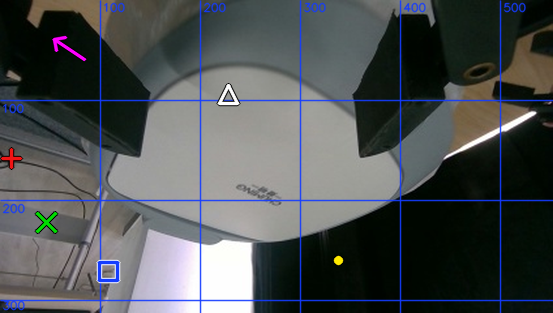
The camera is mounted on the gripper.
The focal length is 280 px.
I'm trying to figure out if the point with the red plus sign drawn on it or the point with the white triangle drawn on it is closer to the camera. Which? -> point with the white triangle drawn on it
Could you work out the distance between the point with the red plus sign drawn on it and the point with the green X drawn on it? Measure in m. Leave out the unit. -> 0.41
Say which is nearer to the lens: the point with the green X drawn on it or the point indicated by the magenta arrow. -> point indicated by the magenta arrow
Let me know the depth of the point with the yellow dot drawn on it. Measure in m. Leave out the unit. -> 1.63
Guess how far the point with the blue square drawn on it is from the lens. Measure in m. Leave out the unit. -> 3.15
